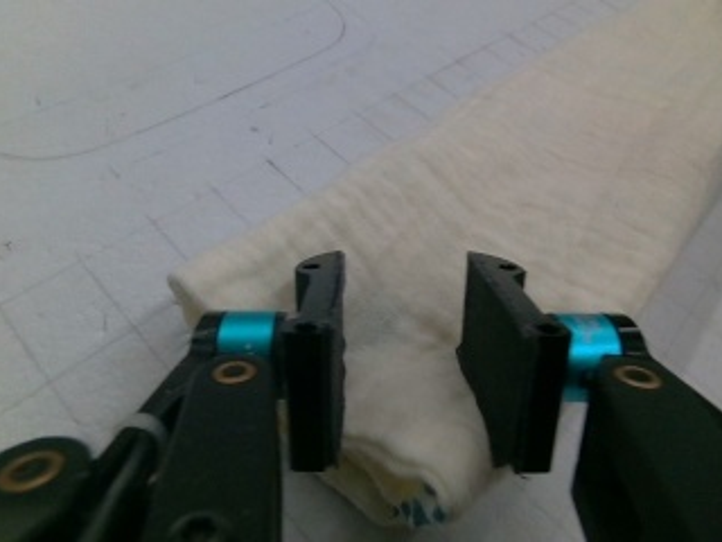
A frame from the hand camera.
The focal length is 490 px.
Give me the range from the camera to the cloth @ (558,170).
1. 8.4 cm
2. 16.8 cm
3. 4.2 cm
2
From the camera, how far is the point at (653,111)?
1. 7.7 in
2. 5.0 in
1
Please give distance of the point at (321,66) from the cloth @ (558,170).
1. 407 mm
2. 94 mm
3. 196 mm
2
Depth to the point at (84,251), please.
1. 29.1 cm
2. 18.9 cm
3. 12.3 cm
3
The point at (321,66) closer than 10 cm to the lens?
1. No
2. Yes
1
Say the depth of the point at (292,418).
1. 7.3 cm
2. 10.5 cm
1
